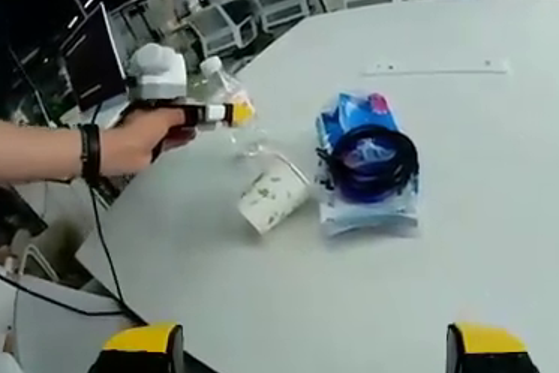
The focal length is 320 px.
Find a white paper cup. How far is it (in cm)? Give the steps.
Position in the image: (282, 187)
Edges: (246, 219), (297, 168)
Apparent span = sqrt((297 - 246)**2 + (219 - 168)**2) = 72 px
Real span ~ 8.2 cm
Depth = focal length * real span / apparent span = 320 * 8.2 / 72 = 36.4 cm
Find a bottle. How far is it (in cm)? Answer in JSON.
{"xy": [225, 90], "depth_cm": 46.7}
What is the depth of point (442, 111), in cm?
43.4
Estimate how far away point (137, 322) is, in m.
0.359
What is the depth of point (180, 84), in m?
0.367
